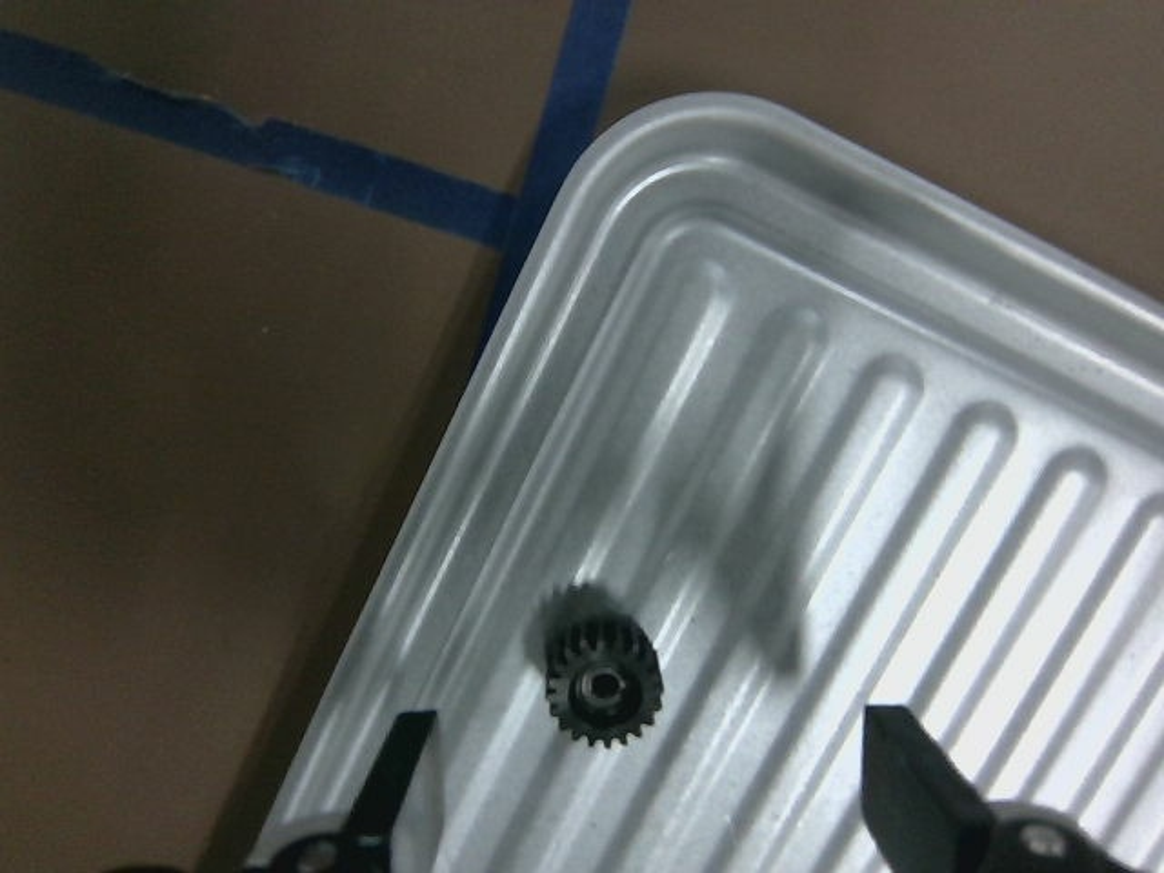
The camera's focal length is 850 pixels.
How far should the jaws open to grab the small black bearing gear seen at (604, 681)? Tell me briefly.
About 0.9 in across.

